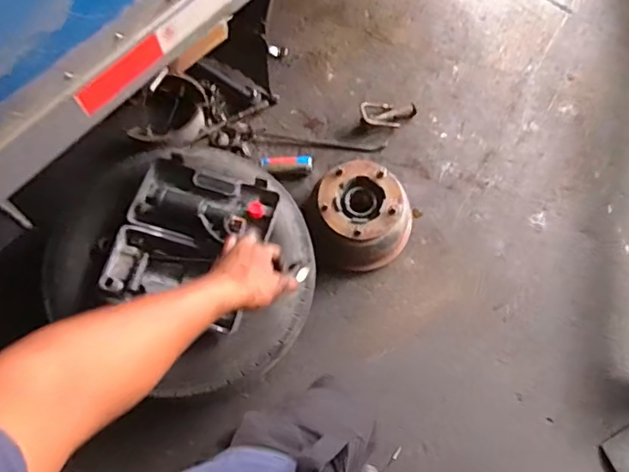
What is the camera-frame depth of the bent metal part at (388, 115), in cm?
174.1
